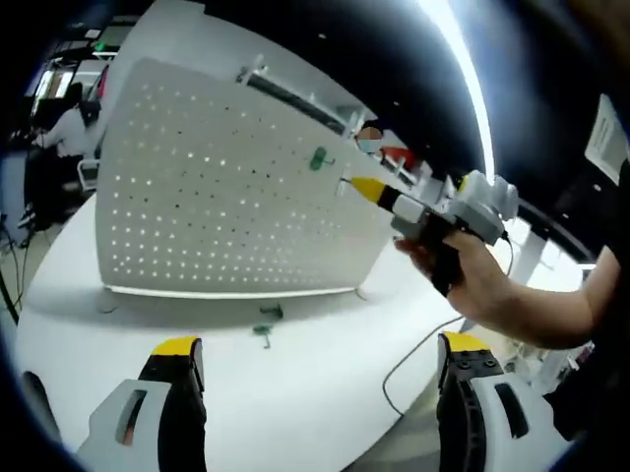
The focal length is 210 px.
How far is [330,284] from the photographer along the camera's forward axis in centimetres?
57.6

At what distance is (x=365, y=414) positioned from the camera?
25.4 centimetres

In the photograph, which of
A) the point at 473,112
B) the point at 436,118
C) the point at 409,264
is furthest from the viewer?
the point at 436,118

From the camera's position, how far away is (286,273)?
0.456 m

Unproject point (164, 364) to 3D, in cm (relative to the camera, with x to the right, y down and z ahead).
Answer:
(-6.8, 5.5, 6.2)

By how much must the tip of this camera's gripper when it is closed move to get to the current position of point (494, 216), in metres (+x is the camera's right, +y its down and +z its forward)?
(0.181, -0.075, 0.031)

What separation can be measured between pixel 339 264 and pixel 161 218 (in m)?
0.427

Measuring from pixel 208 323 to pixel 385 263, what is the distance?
101.1 centimetres

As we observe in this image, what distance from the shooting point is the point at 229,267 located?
36.2 centimetres

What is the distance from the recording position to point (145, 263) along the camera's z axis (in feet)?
0.833

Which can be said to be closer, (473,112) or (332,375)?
(332,375)

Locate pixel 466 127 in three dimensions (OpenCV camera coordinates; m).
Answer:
(2.450, -1.884, 2.435)

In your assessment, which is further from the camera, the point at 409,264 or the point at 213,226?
the point at 409,264

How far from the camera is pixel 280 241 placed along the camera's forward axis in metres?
0.399

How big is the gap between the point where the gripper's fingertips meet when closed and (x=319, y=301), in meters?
0.422

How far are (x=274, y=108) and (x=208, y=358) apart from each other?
387mm

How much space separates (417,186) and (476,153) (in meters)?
1.603

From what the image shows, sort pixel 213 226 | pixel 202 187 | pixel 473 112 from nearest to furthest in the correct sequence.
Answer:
1. pixel 202 187
2. pixel 213 226
3. pixel 473 112

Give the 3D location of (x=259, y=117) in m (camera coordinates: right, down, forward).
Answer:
(-0.085, -0.179, 0.257)

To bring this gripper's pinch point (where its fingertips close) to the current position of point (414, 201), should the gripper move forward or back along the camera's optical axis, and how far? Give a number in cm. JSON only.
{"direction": "forward", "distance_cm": 7.0}

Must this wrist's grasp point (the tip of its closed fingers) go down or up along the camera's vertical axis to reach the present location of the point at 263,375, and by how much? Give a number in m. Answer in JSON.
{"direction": "down", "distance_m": 0.158}

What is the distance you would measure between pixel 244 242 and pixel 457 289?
1.086 feet

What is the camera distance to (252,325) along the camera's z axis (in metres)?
0.357

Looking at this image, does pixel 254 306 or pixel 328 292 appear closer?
pixel 254 306

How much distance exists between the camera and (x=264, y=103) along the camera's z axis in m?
0.249

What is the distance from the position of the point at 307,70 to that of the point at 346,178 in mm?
2989

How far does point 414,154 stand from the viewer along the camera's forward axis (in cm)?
404.2
